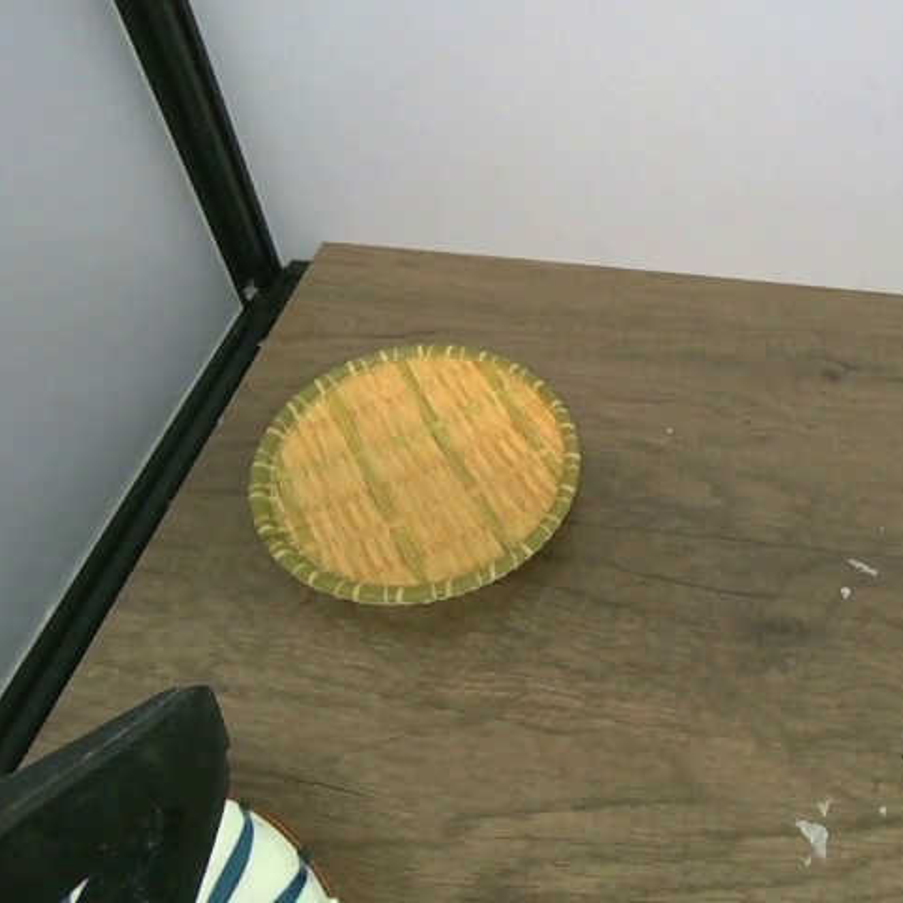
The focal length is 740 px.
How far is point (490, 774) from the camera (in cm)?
32.2
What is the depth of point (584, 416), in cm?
45.5
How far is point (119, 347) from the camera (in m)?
0.458
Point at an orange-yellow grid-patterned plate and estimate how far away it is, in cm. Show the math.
Position in the image: (418, 471)
Edge pixels: (252, 515), (573, 434)
Span in the image = sqrt((573 - 252)^2 + (515 - 434)^2) = 331 px
Physical span: about 17.6 cm
Depth = focal length * physical span / span in the image = 740 * 17.6 / 331 = 39.3 cm
